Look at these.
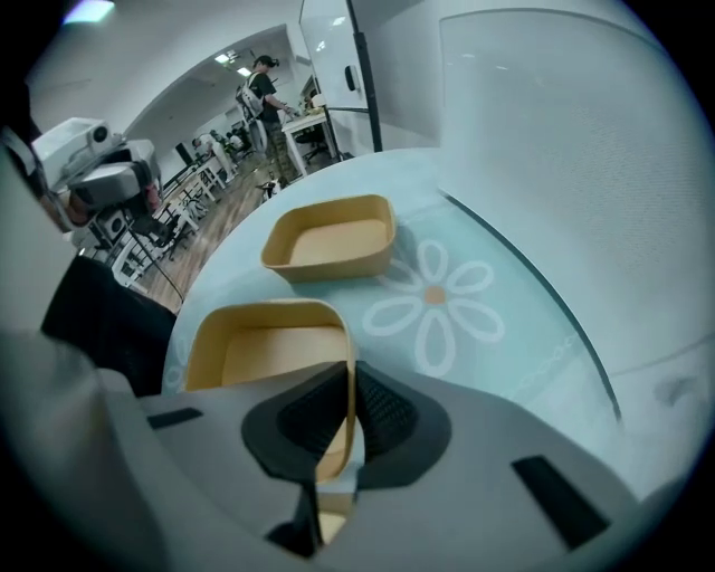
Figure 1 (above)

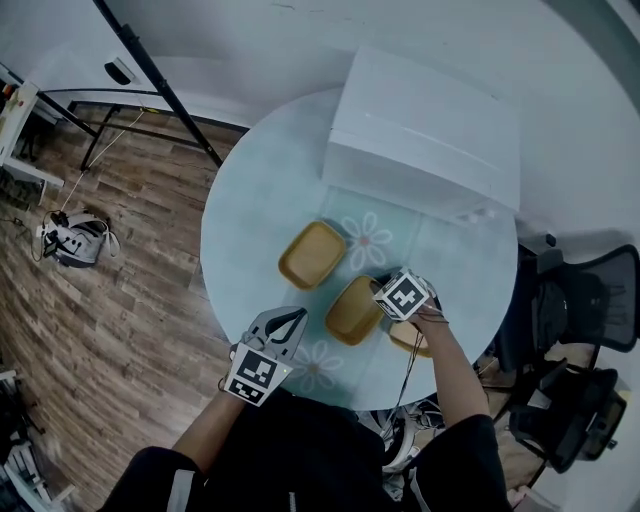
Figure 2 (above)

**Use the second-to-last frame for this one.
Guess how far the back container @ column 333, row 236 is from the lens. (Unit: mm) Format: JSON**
{"value_mm": 246}

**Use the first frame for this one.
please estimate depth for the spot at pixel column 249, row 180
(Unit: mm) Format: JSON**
{"value_mm": 2810}

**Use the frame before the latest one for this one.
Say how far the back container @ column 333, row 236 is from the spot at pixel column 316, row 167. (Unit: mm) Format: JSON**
{"value_mm": 2694}

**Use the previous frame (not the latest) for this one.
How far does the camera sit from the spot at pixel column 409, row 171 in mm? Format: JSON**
{"value_mm": 323}

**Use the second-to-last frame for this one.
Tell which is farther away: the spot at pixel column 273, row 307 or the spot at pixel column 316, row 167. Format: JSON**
{"value": "spot at pixel column 316, row 167"}

